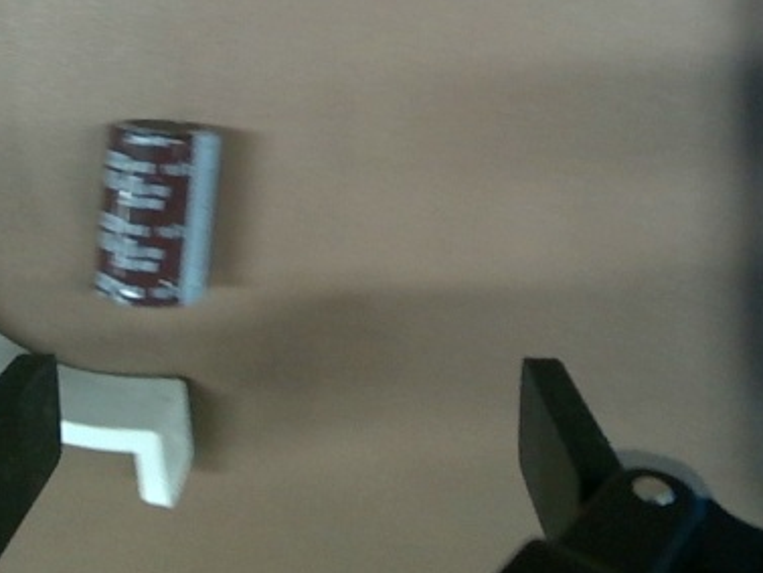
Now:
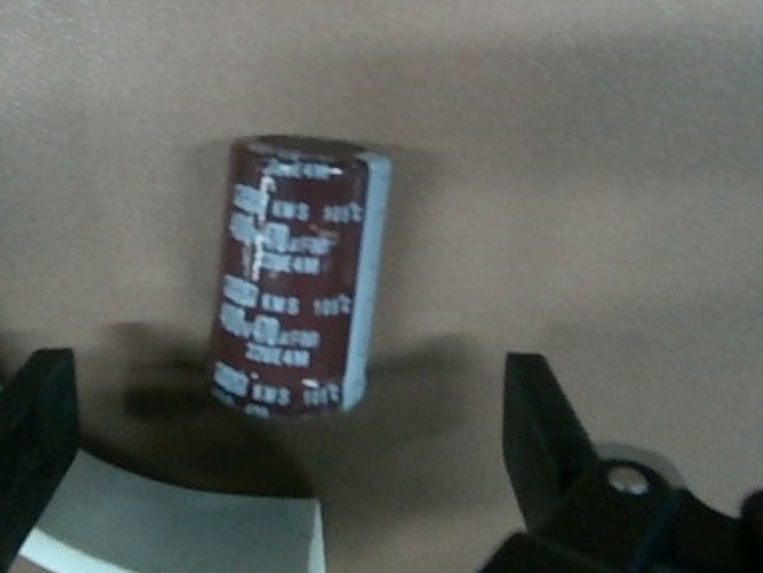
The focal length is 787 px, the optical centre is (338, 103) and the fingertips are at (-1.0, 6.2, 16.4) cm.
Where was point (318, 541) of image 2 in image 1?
[182, 405]
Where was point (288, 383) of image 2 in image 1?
[142, 283]
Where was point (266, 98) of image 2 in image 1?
[143, 93]
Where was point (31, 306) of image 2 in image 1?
out of view
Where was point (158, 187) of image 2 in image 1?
[69, 156]
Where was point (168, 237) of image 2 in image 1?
[76, 191]
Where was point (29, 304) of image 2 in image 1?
out of view
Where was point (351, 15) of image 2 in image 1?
[203, 35]
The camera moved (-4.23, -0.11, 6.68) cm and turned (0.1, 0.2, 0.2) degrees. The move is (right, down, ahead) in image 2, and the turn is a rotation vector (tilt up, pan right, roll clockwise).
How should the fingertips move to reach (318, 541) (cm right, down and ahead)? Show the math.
In image 1: (182, 405)
Lens distortion: small
Without the rotation = (182, 405) rotated by (-0.1, -0.2, -0.2) degrees = (180, 407)
Parallax in x = 180 - 318 = -138 px
Pixels from centre = 180 - 338 = -158 px
Depth = (focal length * move right - pixels from centre * move ahead) / parallax = (787 * (-4.23) - (-158) * 6.68) / (-138) = (-3329.01 - (-1055.44)) / (-138) = -2273.57 / (-138) = 16.5 cm
Right of the camera = (x - centre x) * depth / focal length = (318 - 338) * 16.5 / 787 = -0.4 cm
Down from the camera = (y - centre y) * depth / focal length = (541 - 103) * 16.5 / 787 = 9.2 cm
Offset = (right, down, depth) - fingertips = (-0.4, 9.2, 16.5) - (-1.0, 6.2, 16.4) = (0.6, 3.0, 0.1) cm
Between the fingers? no
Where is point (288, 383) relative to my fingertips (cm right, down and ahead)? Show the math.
In image 1: (142, 283)
Lens distortion: small
Without the rotation = (142, 283) rotated by (-0.1, -0.2, -0.2) degrees = (140, 285)
Parallax in x = 140 - 288 = -148 px
Pixels from centre = 140 - 338 = -198 px
Depth = (focal length * move right - pixels from centre * move ahead) / parallax = (787 * (-4.23) - (-198) * 6.68) / (-148) = (-3329.01 - (-1322.64)) / (-148) = -2006.37 / (-148) = 13.6 cm
Right of the camera = (x - centre x) * depth / focal length = (288 - 338) * 13.6 / 787 = -0.9 cm
Down from the camera = (y - centre y) * depth / focal length = (383 - 103) * 13.6 / 787 = 4.8 cm
Offset = (right, down, depth) - fingertips = (-0.9, 4.8, 13.6) - (-1.0, 6.2, 16.4) = (0.1, -1.4, -2.8) cm
Between the fingers? maybe
